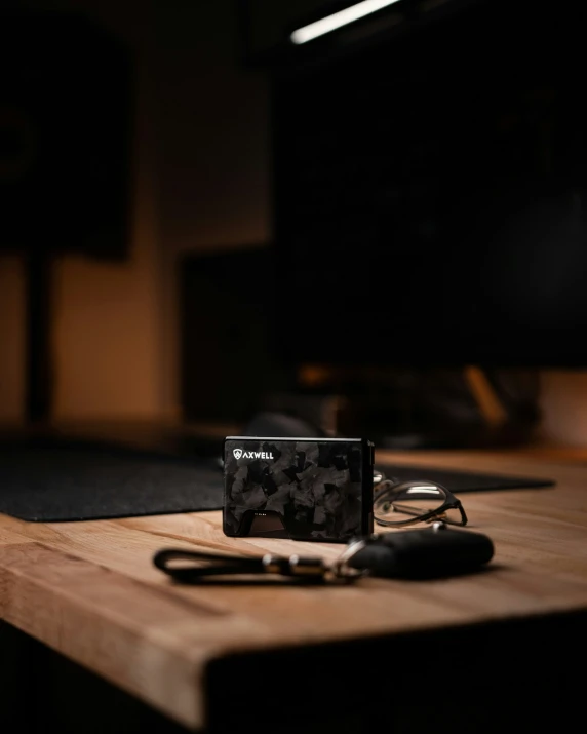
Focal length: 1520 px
Counting whichever dimension is longest, which is bigger, the keychain located at x=350, y=563 or the black leather key fob located at x=424, y=553? The keychain.
Ranking the black leather key fob located at x=424, y=553 and the eyeglasses located at x=415, y=503 by distance from the camera, which comes out farther? The eyeglasses.
How far is the keychain located at x=350, y=563 from where the picture was taken? (in cm) 74.4 centimetres.
